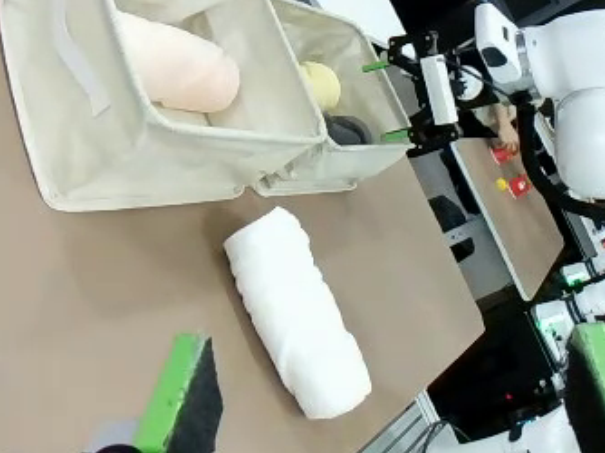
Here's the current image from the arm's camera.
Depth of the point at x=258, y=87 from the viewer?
71.7 cm.

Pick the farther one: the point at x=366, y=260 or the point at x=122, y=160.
The point at x=366, y=260.

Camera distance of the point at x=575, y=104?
68.8 cm.

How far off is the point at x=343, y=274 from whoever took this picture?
86.8 cm.

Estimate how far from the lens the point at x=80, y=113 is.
49.9 cm.

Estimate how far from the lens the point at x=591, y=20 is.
65.3 cm.

